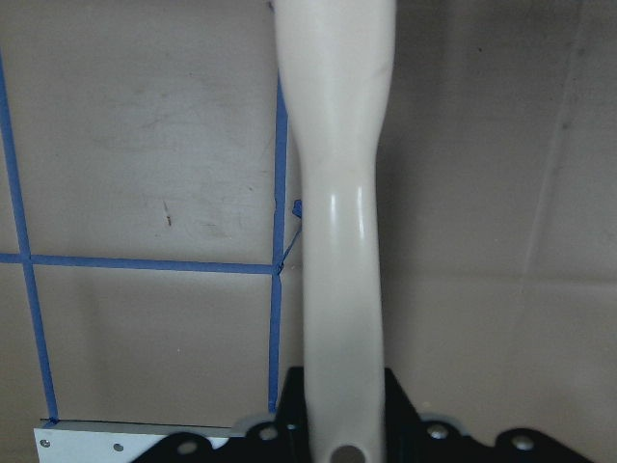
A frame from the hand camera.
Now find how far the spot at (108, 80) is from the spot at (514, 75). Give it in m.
Around 0.34m.
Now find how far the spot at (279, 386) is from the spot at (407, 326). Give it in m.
Around 0.15m.
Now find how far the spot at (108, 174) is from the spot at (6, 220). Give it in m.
Around 0.11m.
